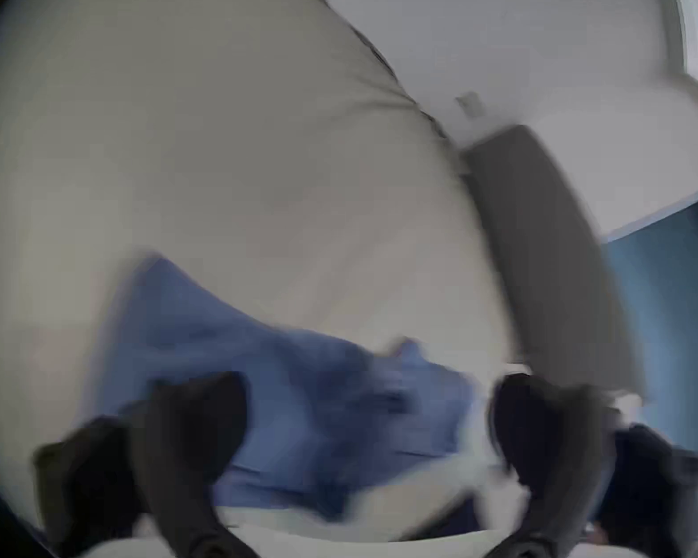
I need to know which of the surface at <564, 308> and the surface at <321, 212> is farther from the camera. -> The surface at <564, 308>.
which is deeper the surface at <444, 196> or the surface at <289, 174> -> The surface at <444, 196>.
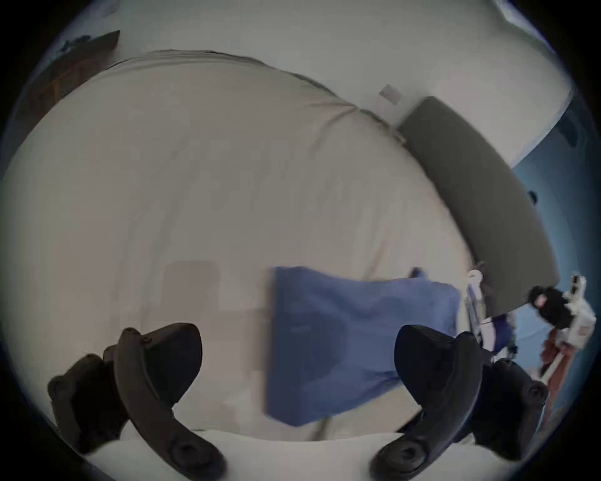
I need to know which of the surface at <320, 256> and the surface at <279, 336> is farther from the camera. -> The surface at <320, 256>.
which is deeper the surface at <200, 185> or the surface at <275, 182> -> The surface at <275, 182>.
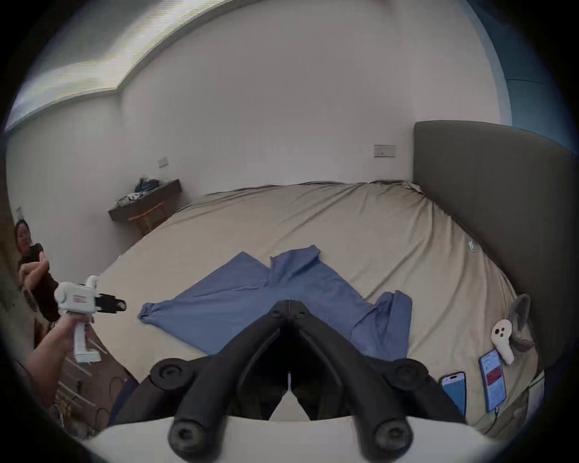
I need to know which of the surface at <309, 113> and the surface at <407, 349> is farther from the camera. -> The surface at <309, 113>.
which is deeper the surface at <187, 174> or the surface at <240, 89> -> The surface at <187, 174>.
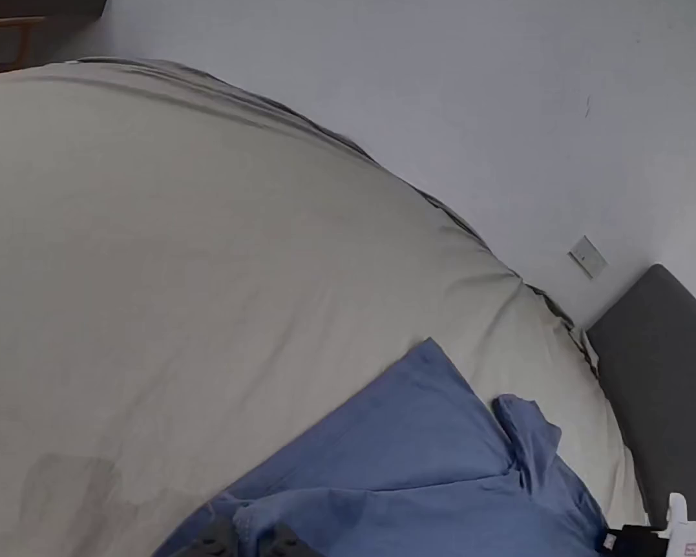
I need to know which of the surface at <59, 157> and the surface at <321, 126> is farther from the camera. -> The surface at <321, 126>.
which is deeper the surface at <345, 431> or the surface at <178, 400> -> The surface at <345, 431>.
